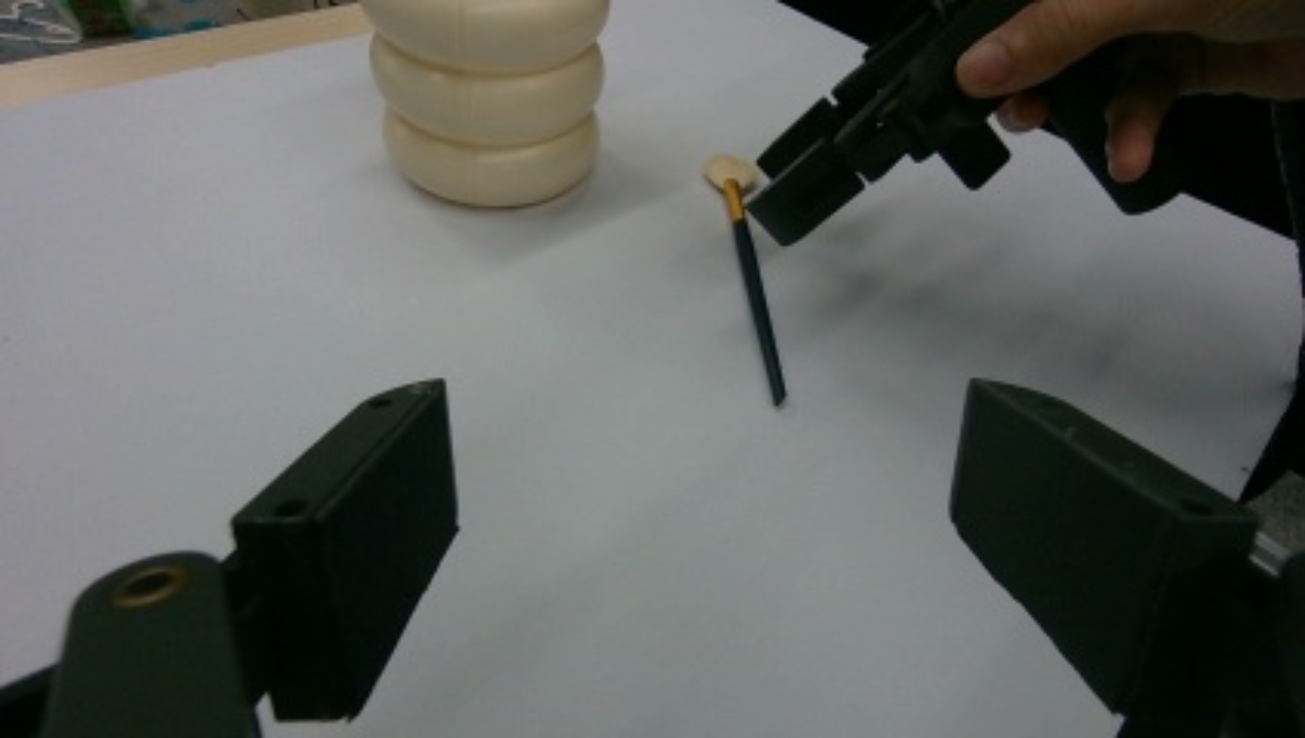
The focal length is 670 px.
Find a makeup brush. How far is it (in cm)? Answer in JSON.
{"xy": [730, 176], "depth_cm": 35.0}
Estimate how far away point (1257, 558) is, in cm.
6.4
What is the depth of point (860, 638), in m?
0.202
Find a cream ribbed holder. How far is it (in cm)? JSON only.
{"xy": [487, 66], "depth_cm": 26.0}
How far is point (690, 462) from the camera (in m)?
0.237
